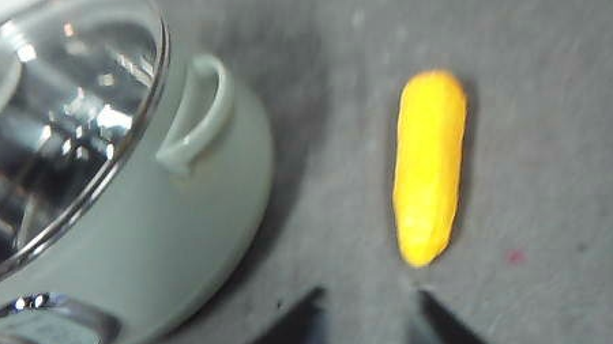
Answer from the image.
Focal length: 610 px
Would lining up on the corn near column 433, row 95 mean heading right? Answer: Yes.
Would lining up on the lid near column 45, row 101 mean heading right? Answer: No.
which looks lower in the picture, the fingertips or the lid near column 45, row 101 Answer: The fingertips.
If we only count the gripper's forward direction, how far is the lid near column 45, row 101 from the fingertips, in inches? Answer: Roughly 13 inches.
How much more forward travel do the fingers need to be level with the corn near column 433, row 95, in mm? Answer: Roughly 269 millimetres.
